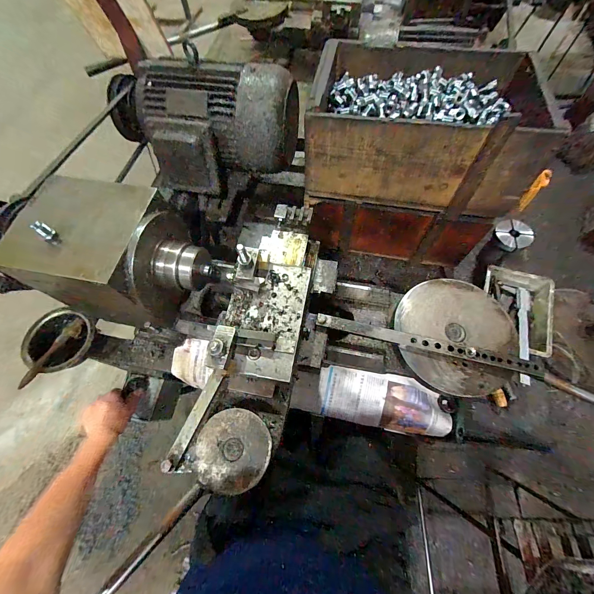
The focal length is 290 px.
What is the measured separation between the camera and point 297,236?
0.522 metres

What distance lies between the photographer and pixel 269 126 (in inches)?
21.18

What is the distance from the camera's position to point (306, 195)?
0.558m

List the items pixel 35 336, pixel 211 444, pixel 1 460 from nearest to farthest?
pixel 211 444 < pixel 35 336 < pixel 1 460

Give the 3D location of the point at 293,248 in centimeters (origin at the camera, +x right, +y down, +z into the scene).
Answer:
(-0.6, -8.7, 51.5)

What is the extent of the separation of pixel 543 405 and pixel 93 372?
5.396 ft

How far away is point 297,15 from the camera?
3.043ft

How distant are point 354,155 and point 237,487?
501mm

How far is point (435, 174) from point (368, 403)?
0.407 metres

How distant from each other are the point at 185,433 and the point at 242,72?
61.6 centimetres

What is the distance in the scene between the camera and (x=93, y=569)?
0.503 m

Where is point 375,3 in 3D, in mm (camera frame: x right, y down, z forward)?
(265, -991, 969)

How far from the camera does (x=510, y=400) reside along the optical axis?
54.1 centimetres

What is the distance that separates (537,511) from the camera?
1.766 feet

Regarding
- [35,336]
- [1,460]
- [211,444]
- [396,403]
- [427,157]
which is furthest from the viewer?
[1,460]

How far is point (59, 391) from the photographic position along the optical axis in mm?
1302

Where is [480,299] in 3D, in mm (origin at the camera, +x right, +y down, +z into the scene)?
(303, 5, 475)

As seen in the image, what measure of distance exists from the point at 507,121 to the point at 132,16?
0.808 metres

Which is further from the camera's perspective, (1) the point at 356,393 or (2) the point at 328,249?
(2) the point at 328,249

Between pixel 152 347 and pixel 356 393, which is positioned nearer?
pixel 356 393

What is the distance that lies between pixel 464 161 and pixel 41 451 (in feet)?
6.045

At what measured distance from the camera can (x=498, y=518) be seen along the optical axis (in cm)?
54.0

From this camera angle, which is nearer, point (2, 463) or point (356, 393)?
point (356, 393)
